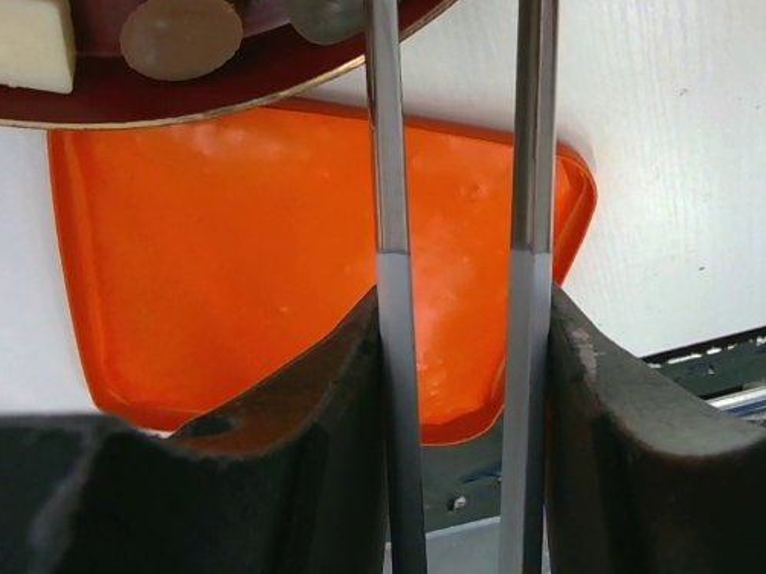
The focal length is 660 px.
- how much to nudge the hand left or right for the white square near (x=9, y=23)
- left by 4.7 in
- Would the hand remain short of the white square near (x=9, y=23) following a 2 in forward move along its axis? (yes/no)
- yes
